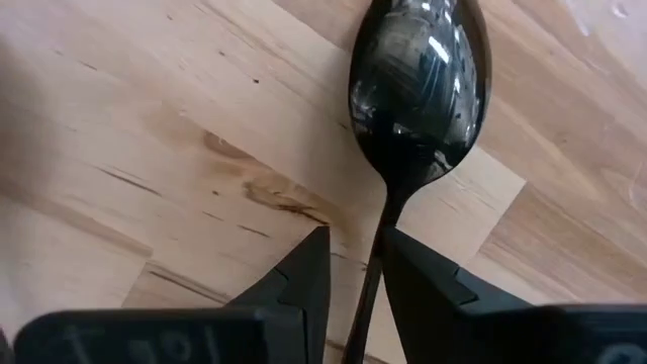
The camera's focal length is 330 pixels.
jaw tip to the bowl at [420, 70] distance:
55 mm
